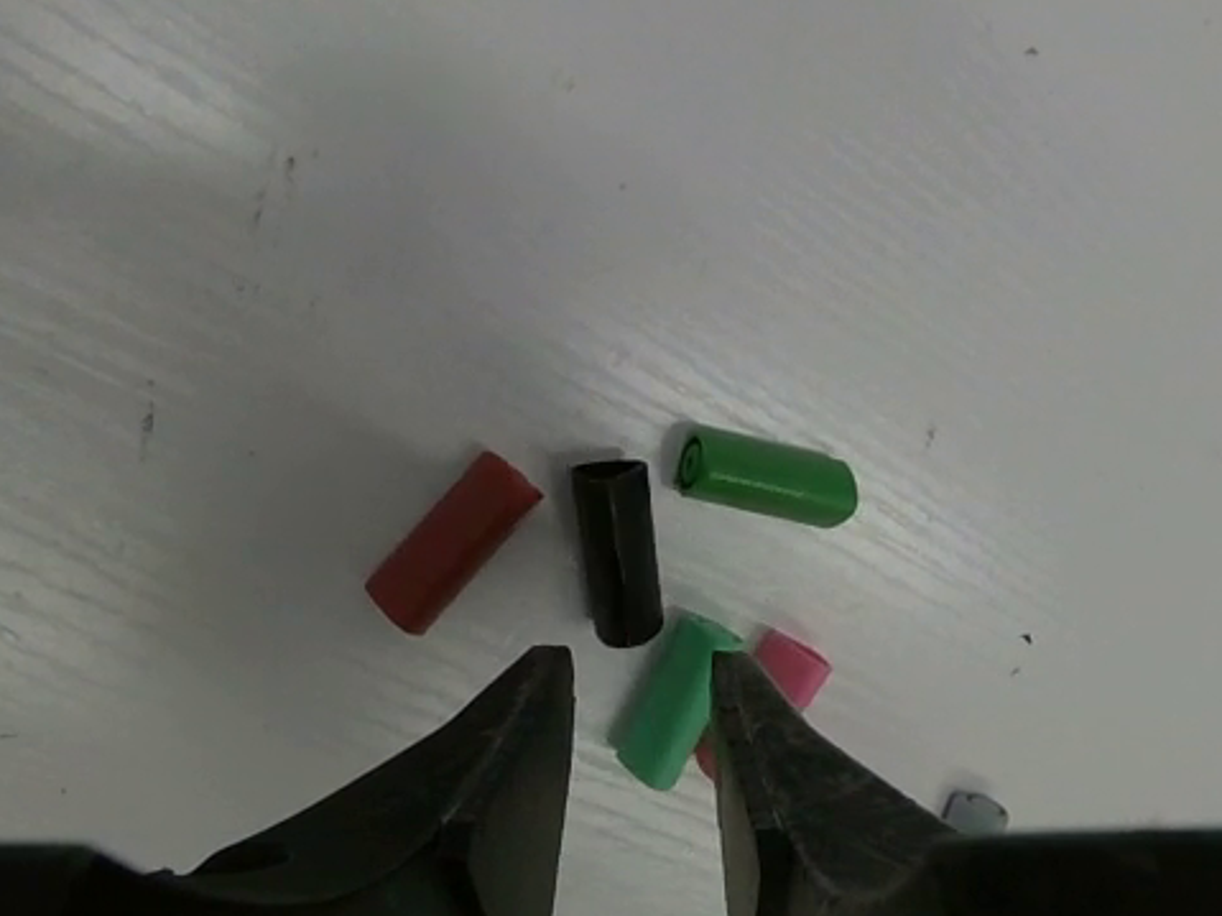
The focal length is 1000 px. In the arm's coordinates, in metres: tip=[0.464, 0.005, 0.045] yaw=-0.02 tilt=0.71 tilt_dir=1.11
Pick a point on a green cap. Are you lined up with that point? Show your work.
Green cap: pixel (656, 733)
Where the gripper would land if lowered vertically: (601, 625)
Offset right in the image: about 0.010 m
Offset up in the image: about -0.024 m
Image right, in the arm's axes = (cos(yaw), sin(yaw)) = (cos(-0.02), sin(-0.02)) = (1.000, -0.020)
Image up, in the arm's axes = (-sin(yaw), cos(yaw)) = (0.020, 1.000)
Move = offset right * image right + offset up * image up = 0.010 * (1.000, -0.020) + (-0.024) * (0.020, 1.000) = (0.010, -0.024) m
New position = tip + move = (0.464, 0.005) + (0.010, -0.024) = (0.474, -0.019) m
Length of the move = sqrt(0.010^2 + (-0.024)^2) = 0.026 m
Lined up (within 0.02 m)? 0.026 >= 0.02, so no
